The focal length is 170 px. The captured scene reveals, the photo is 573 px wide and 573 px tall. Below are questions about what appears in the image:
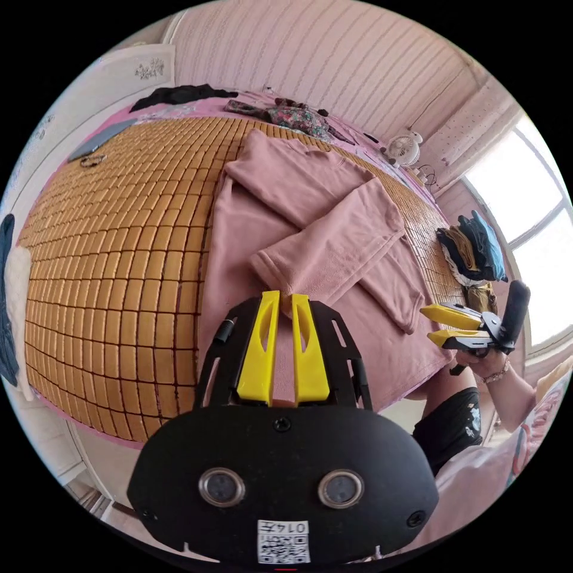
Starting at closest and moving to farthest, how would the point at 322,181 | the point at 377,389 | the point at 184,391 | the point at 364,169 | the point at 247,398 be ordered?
the point at 247,398 → the point at 184,391 → the point at 377,389 → the point at 322,181 → the point at 364,169

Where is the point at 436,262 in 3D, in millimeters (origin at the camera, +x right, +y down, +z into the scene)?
(566, -112, 491)

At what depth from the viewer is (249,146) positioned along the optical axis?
10.75 inches

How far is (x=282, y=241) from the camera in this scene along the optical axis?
0.226m

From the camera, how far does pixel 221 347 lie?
77 millimetres

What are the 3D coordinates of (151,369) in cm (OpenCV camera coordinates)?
(-15.4, 8.7, 13.7)

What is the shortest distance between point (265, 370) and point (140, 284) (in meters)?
0.202

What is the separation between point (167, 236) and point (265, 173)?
0.699 ft

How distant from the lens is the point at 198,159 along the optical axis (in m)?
0.263

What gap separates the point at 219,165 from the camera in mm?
273

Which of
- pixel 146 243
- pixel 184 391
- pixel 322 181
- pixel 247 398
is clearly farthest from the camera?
pixel 322 181

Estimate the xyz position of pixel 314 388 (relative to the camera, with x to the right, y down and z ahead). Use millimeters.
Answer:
(10, 40, 63)

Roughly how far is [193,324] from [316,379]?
161 millimetres

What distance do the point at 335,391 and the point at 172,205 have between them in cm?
31.3

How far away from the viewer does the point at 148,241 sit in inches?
7.01

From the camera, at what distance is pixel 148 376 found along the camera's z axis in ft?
0.436

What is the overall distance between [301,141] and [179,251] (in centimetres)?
58.9

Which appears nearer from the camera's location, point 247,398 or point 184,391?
point 247,398

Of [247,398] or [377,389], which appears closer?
[247,398]

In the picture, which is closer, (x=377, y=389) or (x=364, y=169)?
(x=377, y=389)

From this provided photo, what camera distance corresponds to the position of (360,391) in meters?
0.062

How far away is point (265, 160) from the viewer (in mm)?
282

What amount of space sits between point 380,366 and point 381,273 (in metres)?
0.178
